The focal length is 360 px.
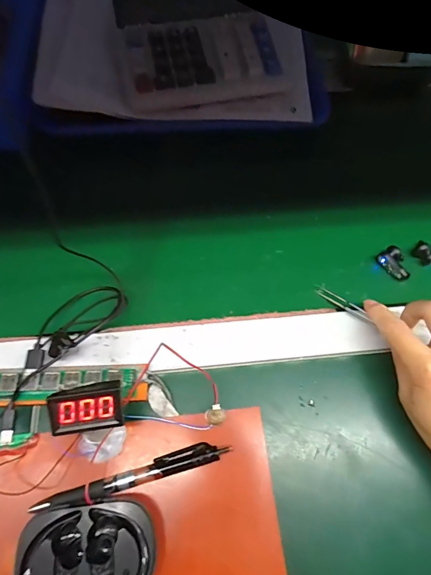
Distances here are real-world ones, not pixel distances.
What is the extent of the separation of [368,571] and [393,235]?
0.297 meters

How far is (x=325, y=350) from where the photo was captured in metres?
0.326

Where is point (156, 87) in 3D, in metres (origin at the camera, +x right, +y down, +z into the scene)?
(-0.065, -0.221, 0.394)

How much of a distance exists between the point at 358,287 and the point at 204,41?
0.325 metres

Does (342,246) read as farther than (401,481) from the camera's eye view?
Yes

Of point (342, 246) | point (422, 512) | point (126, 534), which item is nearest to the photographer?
point (126, 534)

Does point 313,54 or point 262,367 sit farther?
point 313,54

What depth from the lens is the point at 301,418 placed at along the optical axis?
0.993ft

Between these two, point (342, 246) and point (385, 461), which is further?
point (342, 246)

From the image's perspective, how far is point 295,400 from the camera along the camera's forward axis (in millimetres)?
309

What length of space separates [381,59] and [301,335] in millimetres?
348

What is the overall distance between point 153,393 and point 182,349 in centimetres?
4.6

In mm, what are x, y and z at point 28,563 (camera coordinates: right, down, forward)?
(-118, 175, 226)

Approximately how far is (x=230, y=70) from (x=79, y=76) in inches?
6.59

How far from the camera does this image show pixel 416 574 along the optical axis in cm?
26.6

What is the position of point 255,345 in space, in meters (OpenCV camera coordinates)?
(0.037, 0.053, 0.329)

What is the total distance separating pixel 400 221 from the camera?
1.281ft

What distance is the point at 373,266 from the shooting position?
1.190 feet

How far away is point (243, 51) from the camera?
403 millimetres

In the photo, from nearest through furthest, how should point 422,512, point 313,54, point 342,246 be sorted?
point 422,512, point 342,246, point 313,54

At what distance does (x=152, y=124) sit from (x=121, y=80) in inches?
2.40

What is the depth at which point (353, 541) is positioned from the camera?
27.3cm

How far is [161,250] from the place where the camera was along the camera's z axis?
1.238 feet
